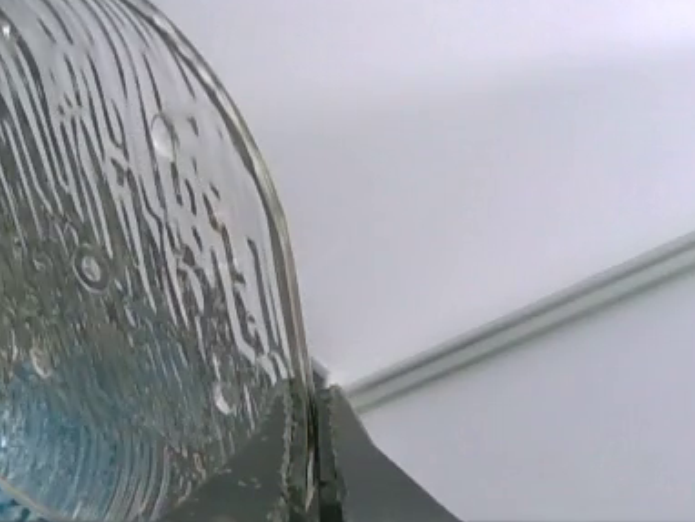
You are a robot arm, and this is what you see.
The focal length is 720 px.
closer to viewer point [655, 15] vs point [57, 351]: point [57, 351]
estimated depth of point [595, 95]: 61.2cm
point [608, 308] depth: 74.3cm
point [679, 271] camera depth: 71.8cm
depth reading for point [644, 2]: 55.7cm
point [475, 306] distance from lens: 78.7cm
